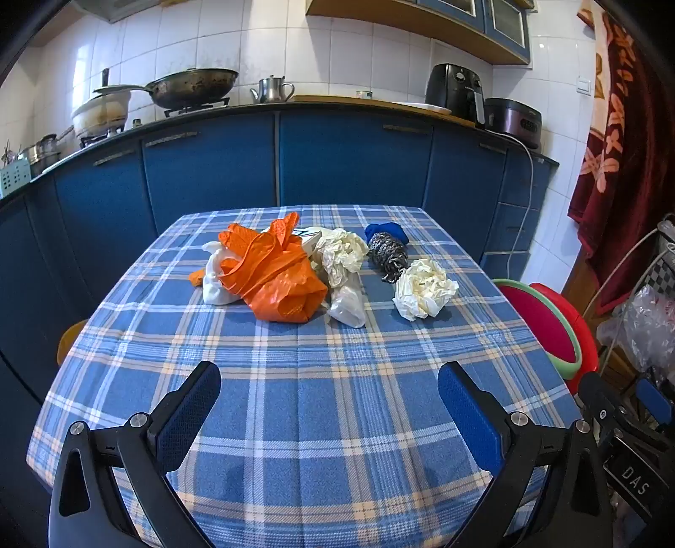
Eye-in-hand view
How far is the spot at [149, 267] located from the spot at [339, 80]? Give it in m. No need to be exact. 1.11 meters
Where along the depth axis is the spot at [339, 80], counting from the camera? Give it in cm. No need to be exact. 90 centimeters
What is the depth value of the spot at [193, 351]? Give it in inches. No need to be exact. 8 inches
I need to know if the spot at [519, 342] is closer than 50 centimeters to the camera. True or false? true
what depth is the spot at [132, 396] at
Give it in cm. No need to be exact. 16 centimeters
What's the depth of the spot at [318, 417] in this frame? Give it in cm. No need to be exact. 17 centimeters
